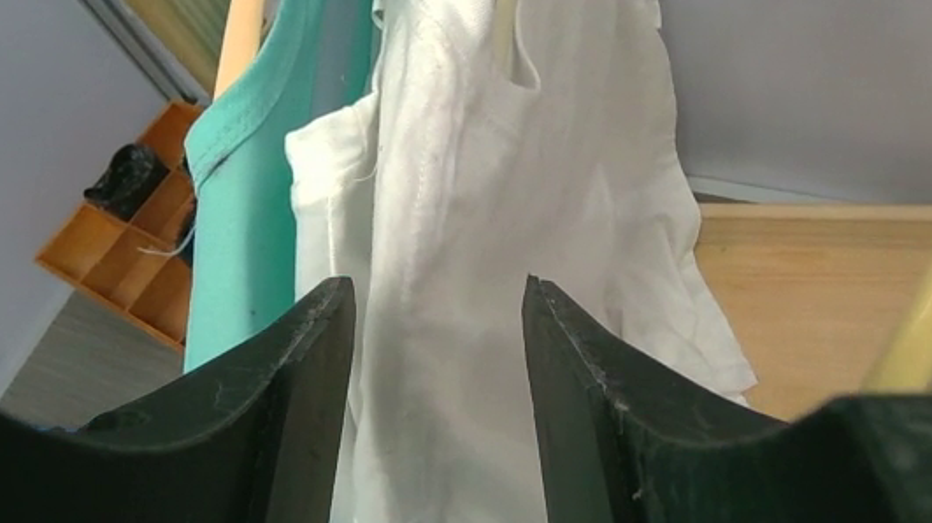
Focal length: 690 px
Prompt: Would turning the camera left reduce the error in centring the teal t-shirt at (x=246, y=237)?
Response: Yes

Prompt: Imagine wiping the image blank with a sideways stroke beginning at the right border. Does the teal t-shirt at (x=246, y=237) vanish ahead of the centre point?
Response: No

